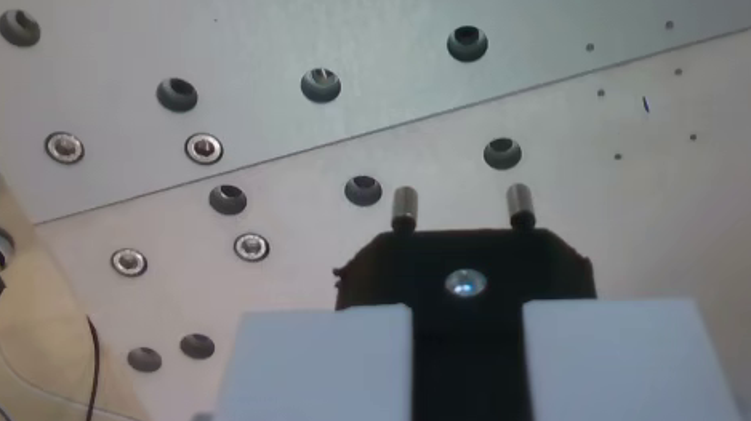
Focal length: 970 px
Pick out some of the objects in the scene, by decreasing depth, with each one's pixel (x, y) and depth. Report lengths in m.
metal screw: [125, 261]; 0.494 m
metal screw: [250, 247]; 0.490 m
metal screw: [202, 148]; 0.463 m
metal screw: [64, 148]; 0.462 m

